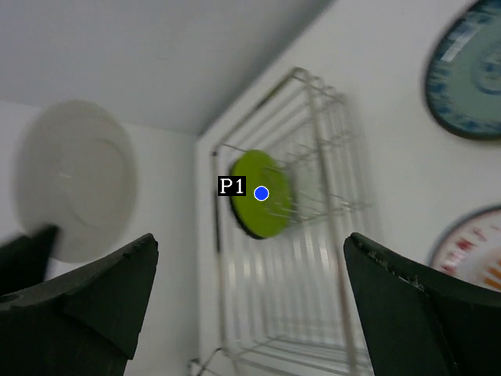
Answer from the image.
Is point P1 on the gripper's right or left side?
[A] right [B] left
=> [A]
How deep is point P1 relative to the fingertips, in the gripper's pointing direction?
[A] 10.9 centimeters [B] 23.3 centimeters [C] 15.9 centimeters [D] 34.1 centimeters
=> [B]
